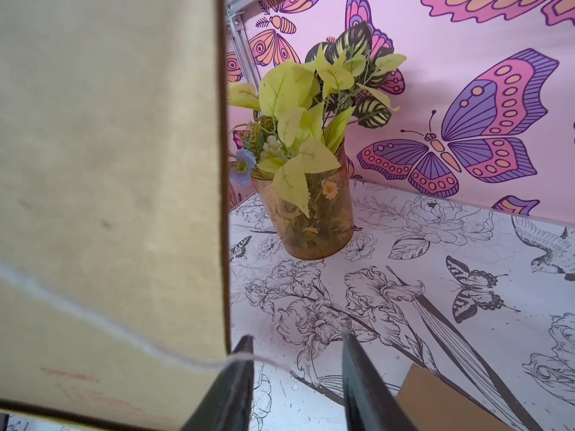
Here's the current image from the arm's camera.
Given 470 millimetres, is the point at 561,63 nearer the camera than that? Answer: yes
What's the z-distance of the point at 248,63 from the camera? Reply in plain English. Answer: 637 millimetres or so.
In the actual world, the point at 561,63 is how far from the point at 248,63? Reply in plain English. Answer: They're about 599 millimetres apart.
Measure how far the point at 453,104 and the point at 516,112 are from each other. Reply in plain English. Answer: It's about 80 millimetres.
Compute the depth difference, the point at 516,112 minus the point at 551,305. Reply in plain English. Answer: Just about 57 millimetres.
